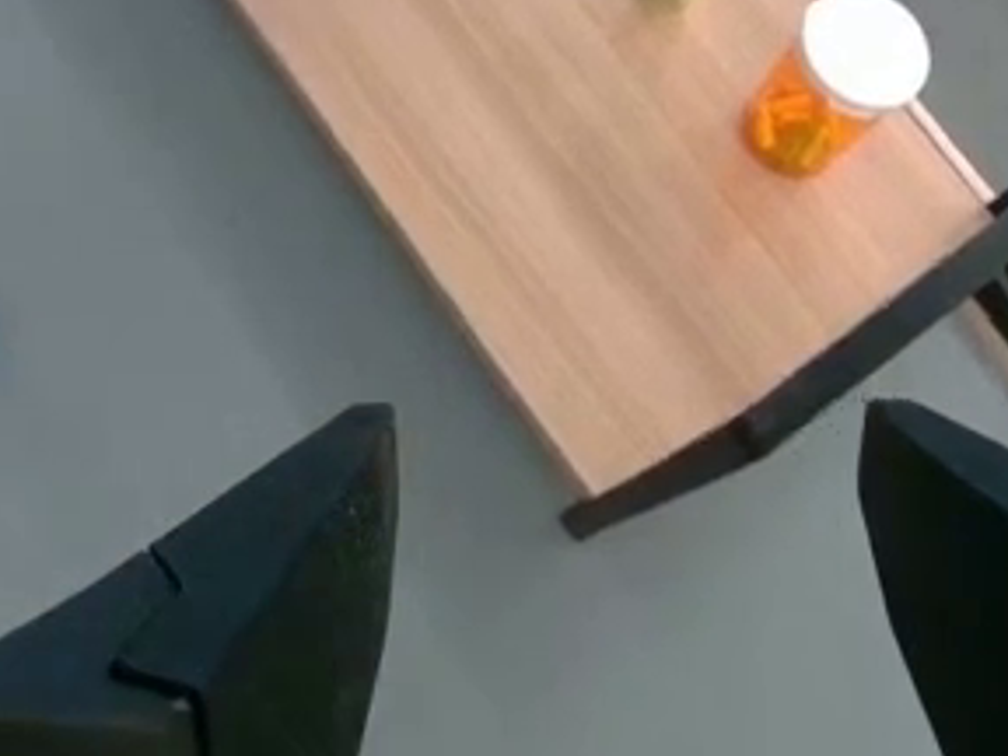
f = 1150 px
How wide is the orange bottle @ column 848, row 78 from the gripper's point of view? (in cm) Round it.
~4 cm.
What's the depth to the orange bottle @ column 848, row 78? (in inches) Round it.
~14 in.
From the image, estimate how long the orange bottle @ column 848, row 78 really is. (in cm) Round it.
~7 cm.
